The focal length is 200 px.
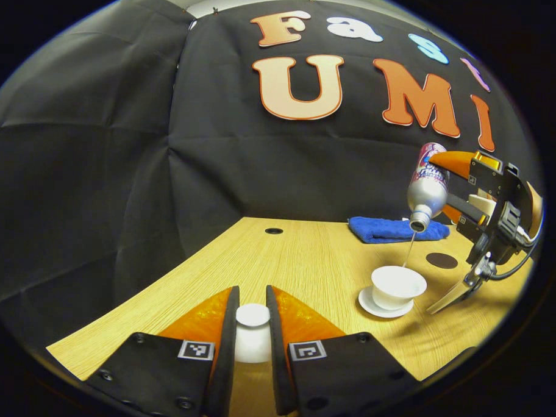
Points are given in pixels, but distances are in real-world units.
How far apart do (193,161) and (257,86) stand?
1.295ft

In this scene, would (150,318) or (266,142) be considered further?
(266,142)

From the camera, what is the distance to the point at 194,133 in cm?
61.5

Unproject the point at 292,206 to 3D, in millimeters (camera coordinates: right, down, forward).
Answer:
(54, -9, 701)

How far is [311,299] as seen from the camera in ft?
0.876

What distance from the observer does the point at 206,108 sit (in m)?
0.590

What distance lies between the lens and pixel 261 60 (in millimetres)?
528

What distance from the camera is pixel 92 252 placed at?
12.77 inches

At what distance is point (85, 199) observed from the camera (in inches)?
12.03

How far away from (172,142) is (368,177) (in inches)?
28.27

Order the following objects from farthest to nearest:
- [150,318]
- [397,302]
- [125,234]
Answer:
1. [125,234]
2. [397,302]
3. [150,318]

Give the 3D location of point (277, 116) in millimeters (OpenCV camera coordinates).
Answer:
(7, -358, 601)

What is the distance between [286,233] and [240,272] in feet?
0.890

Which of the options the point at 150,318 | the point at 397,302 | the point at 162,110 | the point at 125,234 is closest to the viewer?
the point at 150,318

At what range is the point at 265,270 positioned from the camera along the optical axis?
35.2 cm

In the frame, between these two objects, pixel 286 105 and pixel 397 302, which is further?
pixel 286 105

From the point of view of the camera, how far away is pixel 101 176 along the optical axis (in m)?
0.348

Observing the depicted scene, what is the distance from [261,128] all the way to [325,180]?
297 mm

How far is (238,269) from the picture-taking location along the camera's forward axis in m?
0.350

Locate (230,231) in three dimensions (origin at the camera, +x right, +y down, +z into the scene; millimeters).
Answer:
(-145, 81, 585)

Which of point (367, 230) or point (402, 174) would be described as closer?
point (367, 230)

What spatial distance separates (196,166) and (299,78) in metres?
0.530

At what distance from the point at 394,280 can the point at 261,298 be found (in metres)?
0.196
